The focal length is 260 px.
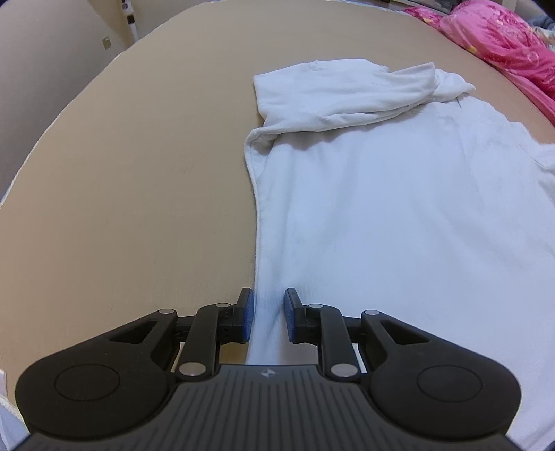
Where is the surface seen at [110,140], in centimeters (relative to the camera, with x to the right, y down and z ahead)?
(-23.0, -12.9, 30.2)

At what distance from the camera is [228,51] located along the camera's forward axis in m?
0.444

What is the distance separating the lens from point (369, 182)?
223 millimetres

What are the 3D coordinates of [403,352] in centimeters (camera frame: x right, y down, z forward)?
(3.8, 3.5, 6.3)

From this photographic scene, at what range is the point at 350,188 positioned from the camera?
0.218 m

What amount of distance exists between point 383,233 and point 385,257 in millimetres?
22

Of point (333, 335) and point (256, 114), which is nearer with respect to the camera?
point (333, 335)

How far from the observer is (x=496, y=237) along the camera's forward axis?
18.5 centimetres

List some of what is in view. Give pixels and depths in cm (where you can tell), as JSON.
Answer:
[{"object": "white shirt", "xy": [399, 194], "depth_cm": 21.6}, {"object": "pink quilt", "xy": [503, 42]}]

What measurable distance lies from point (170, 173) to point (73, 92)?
1715 millimetres

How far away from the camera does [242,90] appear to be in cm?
34.4

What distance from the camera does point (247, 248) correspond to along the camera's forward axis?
0.690ft

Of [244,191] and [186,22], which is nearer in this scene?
[244,191]

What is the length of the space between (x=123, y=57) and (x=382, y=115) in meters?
0.714

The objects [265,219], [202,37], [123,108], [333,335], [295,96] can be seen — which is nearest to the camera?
[333,335]

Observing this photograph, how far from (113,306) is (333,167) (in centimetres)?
23.0

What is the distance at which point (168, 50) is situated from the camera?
49.6 cm

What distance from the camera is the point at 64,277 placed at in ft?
0.637
